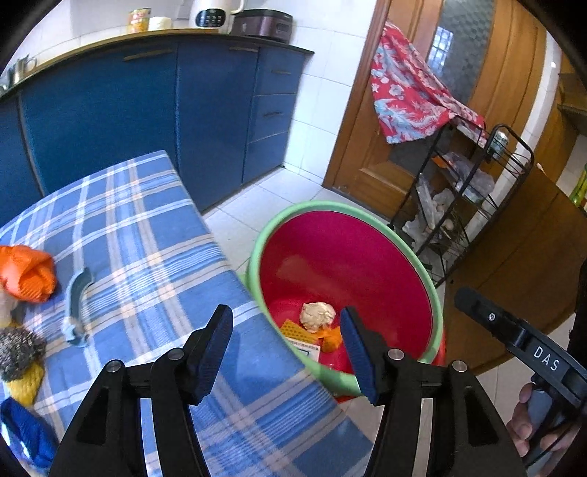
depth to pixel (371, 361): 7.1 cm
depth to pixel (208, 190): 92.3 cm
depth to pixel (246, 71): 66.5 cm
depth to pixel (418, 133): 71.6 cm
